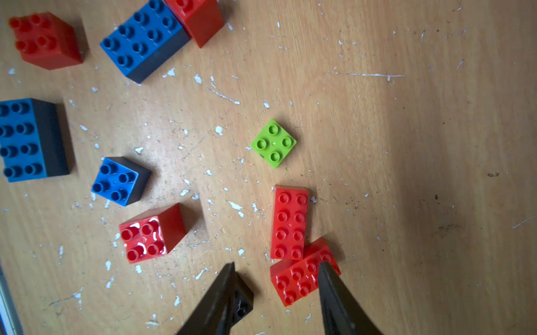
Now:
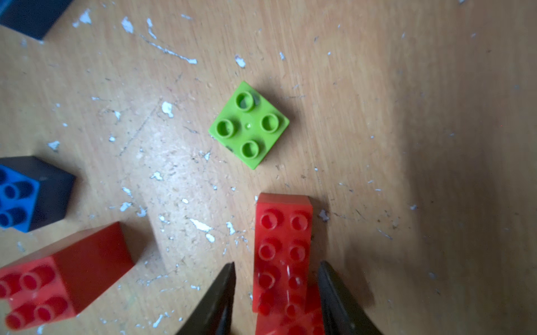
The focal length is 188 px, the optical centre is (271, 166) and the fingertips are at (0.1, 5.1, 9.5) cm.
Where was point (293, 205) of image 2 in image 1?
[297, 190]
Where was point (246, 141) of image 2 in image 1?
[273, 152]
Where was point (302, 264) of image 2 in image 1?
[302, 226]
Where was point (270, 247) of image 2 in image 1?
[284, 214]
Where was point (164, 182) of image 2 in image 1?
[213, 176]
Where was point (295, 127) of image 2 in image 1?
[298, 145]
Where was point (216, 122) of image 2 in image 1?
[256, 140]
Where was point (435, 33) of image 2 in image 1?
[375, 96]
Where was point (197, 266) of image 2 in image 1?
[230, 233]
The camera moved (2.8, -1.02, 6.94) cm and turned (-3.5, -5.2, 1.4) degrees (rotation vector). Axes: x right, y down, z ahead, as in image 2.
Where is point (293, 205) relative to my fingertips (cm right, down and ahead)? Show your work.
Match in image 1: (297, 190)
Lens distortion: small
With the camera's turn undone = (297, 190) rotated by (3.5, 5.2, -1.4) degrees = (315, 178)
Shift in y = 178 − 205 = -27 px
Pixels from centre = 178 − 166 = 12 px
Depth = (focal length × move down − pixels from centre × move ahead) ÷ shift = (188 × (-1.02) − 12 × 6.94) ÷ (-27) = (-191.76 − 83.28) ÷ (-27) = -275.04 ÷ (-27) = 10.2 cm
Right of the camera = (x − centre x) × depth ÷ focal length = (293 − 271) × 10.2 ÷ 188 = 1.2 cm
Down from the camera = (y − centre y) × depth ÷ focal length = (205 − 166) × 10.2 ÷ 188 = 2.1 cm
Offset = (right, down, depth) − fingertips = (1.2, 2.1, 10.2) − (0.1, 5.1, 9.5) = (1.1, -3.0, 0.7) cm
Between the fingers? no
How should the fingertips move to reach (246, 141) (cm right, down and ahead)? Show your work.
Match in image 1: (273, 152)
Lens distortion: small
With the camera's turn undone = (273, 152) rotated by (3.5, 5.2, -1.4) degrees = (290, 140)
Shift in x = 290 − 246 = 44 px
Pixels from centre = 290 − 271 = 19 px
Depth = (focal length × move right − pixels from centre × move ahead) ÷ shift = (188 × 2.8 − 19 × 6.94) ÷ 44 = (526.4 − 131.86) ÷ 44 = 394.54 ÷ 44 = 9.0 cm
Right of the camera = (x − centre x) × depth ÷ focal length = (246 − 271) × 9.0 ÷ 188 = -1.2 cm
Down from the camera = (y − centre y) × depth ÷ focal length = (141 − 166) × 9.0 ÷ 188 = -1.2 cm
Offset = (right, down, depth) − fingertips = (-1.2, -1.2, 9.0) − (0.1, 5.1, 9.5) = (-1.3, -6.3, -0.5) cm
Between the fingers? no
